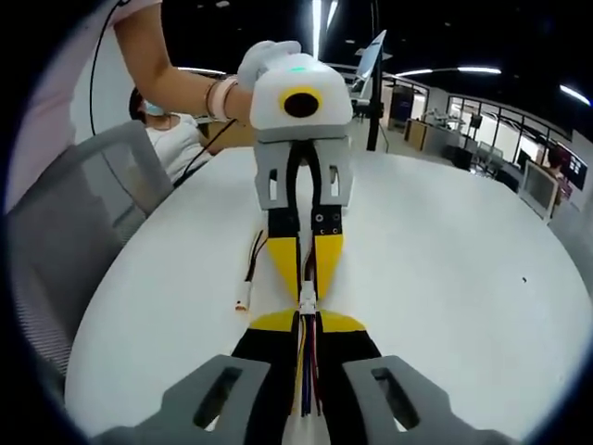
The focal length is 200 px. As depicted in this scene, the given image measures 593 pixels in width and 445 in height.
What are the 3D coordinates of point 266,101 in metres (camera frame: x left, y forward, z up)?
(0.024, 0.109, 0.082)

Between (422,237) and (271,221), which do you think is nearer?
(271,221)

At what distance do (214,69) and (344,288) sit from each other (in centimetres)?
636.0

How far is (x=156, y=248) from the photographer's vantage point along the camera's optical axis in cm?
18.8

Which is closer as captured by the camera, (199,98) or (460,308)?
(460,308)

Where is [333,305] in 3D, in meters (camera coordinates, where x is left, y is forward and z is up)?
(-0.024, 0.149, -0.065)

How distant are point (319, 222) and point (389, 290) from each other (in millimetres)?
93

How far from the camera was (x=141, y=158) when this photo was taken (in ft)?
0.801

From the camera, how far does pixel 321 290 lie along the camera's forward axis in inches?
5.22

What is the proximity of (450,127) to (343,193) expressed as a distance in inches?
216.31

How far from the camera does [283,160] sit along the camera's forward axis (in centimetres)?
15.0

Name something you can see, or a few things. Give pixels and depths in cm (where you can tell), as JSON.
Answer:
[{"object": "grey chair", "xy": [65, 232]}, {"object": "joined white connectors", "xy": [307, 298], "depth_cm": 12.9}]

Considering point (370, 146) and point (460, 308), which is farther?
point (370, 146)

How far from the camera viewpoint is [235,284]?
0.533 ft

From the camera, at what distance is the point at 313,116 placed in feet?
0.389

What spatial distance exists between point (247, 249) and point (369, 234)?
0.139 m

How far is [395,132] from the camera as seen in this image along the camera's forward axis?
4585mm

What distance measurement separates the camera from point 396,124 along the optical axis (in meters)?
4.487
